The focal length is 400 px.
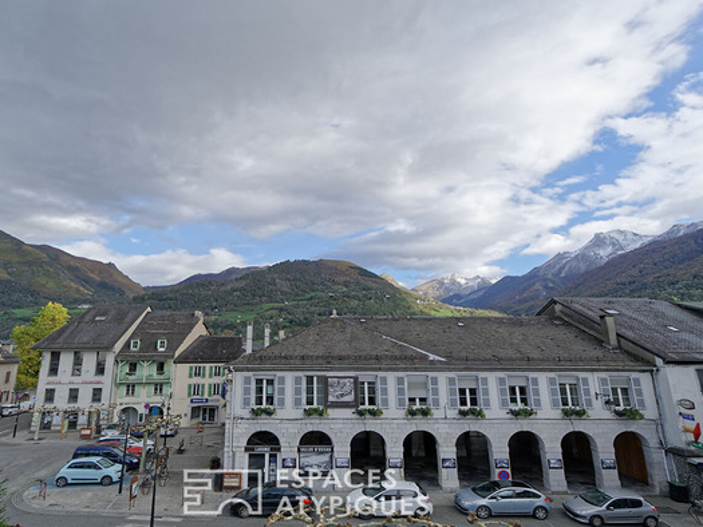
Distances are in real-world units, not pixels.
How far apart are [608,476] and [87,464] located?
33.0 m

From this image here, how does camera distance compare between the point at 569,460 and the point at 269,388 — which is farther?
the point at 569,460

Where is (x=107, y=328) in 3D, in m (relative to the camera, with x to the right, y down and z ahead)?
(-29.40, 7.90, 44.92)

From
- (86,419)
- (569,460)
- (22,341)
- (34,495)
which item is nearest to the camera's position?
(34,495)

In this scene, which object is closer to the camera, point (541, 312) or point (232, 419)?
point (232, 419)

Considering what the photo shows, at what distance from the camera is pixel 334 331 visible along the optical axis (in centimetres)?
3030

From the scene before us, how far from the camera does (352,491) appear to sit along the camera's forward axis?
23.9 meters

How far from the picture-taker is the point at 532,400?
27314 mm

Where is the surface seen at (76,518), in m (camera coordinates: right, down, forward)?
(-14.12, 13.11, 19.09)

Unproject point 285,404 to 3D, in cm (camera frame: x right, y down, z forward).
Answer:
(-446, 928, 2590)

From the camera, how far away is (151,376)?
142 ft

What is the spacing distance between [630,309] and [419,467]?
20886mm

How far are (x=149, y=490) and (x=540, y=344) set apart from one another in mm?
27791

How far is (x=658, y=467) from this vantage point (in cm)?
2700

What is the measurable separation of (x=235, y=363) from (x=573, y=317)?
26.9m

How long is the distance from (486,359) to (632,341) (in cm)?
1001

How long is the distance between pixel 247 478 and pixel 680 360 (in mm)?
28011

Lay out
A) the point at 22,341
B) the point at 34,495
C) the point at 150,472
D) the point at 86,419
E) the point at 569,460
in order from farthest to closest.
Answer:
1. the point at 22,341
2. the point at 86,419
3. the point at 569,460
4. the point at 150,472
5. the point at 34,495

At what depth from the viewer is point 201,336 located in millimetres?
51023

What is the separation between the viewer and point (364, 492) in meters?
21.9

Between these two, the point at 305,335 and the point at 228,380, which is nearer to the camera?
the point at 305,335

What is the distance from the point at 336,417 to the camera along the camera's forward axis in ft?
85.0

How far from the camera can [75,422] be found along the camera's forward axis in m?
41.0
